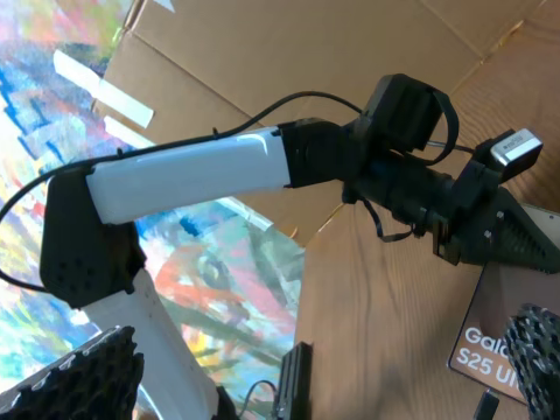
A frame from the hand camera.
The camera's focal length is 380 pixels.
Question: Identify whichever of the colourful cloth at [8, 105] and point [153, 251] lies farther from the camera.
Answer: That's point [153, 251].

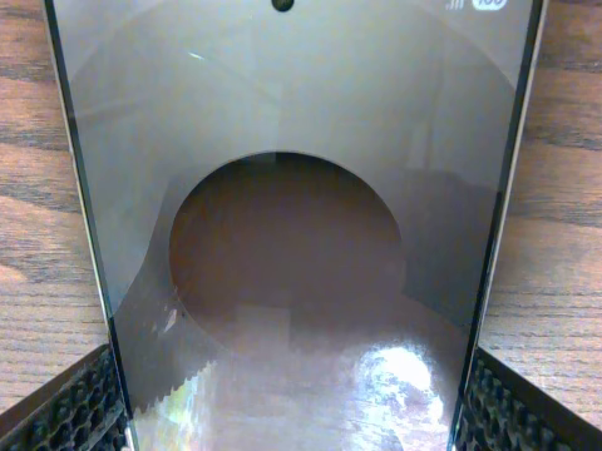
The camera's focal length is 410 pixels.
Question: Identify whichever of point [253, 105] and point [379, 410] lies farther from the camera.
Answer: That's point [379, 410].

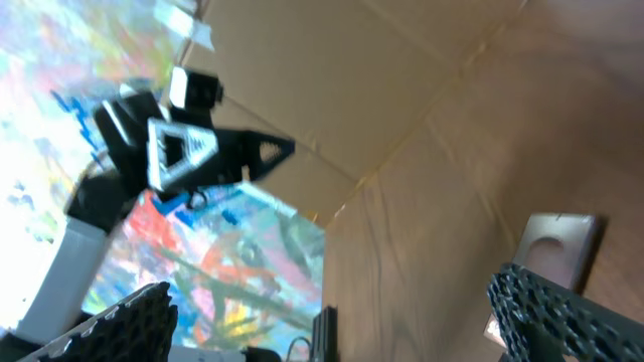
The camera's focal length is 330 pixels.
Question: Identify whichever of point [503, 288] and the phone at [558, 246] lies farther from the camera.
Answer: That's the phone at [558, 246].

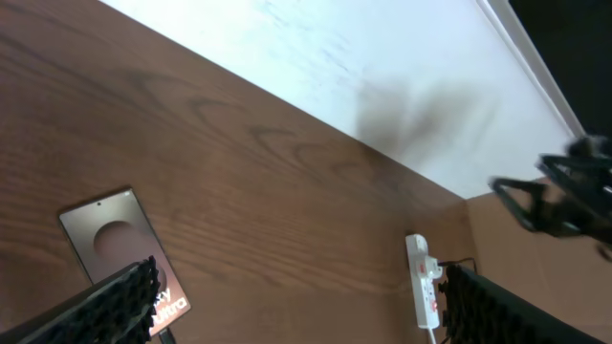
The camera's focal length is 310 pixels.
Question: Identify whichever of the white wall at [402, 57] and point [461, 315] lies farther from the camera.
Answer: That's the white wall at [402, 57].

